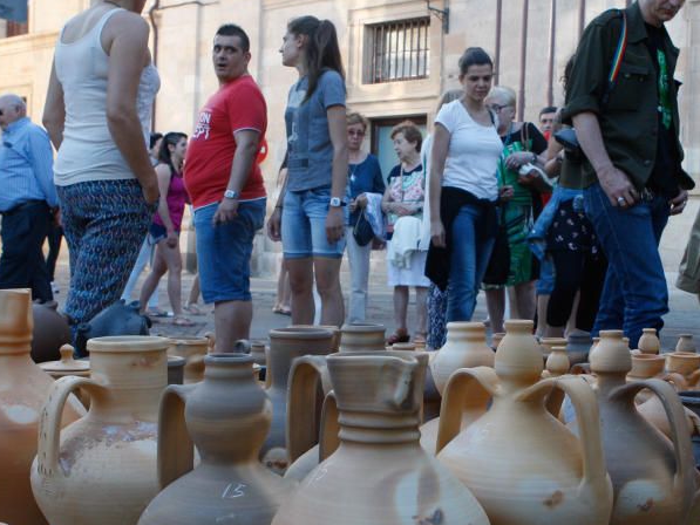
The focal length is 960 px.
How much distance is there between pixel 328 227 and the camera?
4.64 metres

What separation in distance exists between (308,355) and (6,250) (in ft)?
15.1

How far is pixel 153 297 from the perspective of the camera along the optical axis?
32.7 ft

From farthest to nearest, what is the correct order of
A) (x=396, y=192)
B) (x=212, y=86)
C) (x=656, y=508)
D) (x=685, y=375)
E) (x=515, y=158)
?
(x=212, y=86), (x=396, y=192), (x=515, y=158), (x=685, y=375), (x=656, y=508)

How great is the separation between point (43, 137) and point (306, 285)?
93.0 inches

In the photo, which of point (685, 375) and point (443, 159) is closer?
point (685, 375)

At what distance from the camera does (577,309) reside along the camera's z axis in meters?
5.03

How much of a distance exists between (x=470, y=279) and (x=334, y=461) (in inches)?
136

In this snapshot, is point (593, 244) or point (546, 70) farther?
point (546, 70)

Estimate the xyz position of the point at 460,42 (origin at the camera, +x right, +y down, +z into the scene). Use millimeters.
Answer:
(1583, -3142, 13757)

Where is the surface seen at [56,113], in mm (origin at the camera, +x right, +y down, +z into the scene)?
(-1171, -598, 4022)

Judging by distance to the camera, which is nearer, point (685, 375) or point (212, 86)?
point (685, 375)

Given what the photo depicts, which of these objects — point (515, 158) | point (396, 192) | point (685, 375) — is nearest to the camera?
point (685, 375)

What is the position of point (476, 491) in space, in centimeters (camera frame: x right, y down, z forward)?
(20, 36, 149)

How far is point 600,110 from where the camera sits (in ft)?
11.8

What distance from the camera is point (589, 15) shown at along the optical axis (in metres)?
12.4

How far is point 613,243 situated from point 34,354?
207 centimetres

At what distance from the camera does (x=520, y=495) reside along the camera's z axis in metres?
1.46

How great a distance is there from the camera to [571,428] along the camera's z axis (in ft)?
5.92

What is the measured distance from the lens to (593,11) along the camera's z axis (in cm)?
1245

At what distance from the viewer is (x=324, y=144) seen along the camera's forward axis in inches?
185

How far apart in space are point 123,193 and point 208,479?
2.16 meters

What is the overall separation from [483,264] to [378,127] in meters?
10.6
